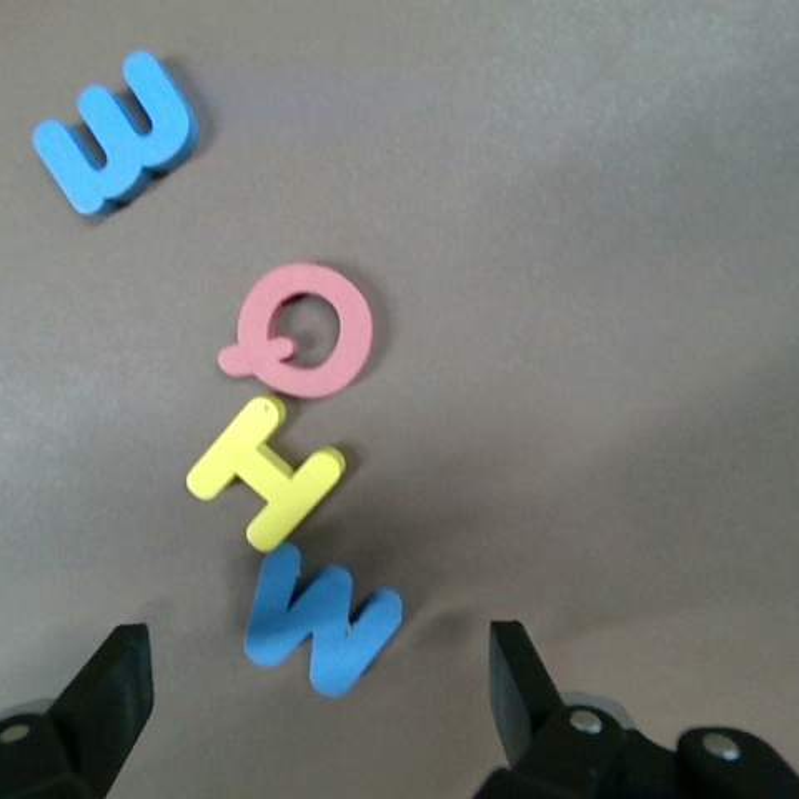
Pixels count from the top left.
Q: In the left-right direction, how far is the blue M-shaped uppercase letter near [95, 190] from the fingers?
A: Left: 5.3 cm
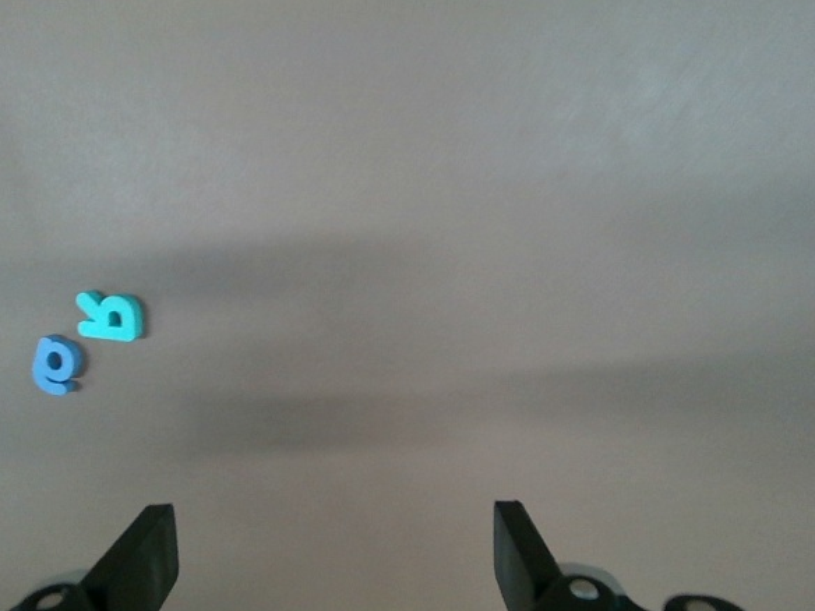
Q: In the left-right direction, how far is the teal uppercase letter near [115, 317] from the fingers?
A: Left: 13.1 cm
